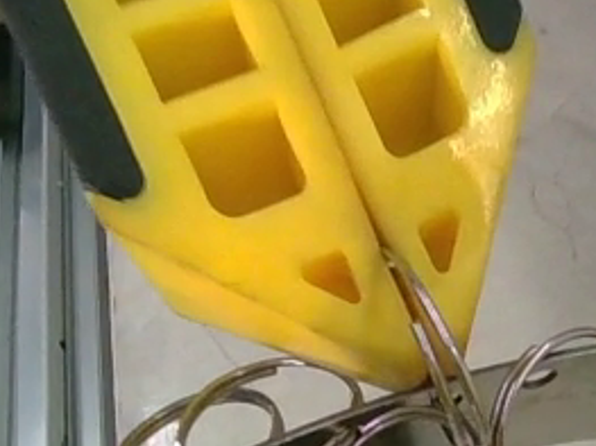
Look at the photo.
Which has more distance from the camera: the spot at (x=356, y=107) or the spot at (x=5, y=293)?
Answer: The spot at (x=5, y=293)
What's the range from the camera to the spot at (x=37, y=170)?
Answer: 35.2 cm
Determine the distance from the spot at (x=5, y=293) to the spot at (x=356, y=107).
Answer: 25.7 cm
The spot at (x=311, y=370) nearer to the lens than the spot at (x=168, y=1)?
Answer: Nope
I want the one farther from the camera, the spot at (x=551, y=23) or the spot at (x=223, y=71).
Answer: The spot at (x=551, y=23)
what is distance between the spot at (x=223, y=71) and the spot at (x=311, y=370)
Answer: 19.3 cm
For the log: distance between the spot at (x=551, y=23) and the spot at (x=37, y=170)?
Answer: 20.5 cm
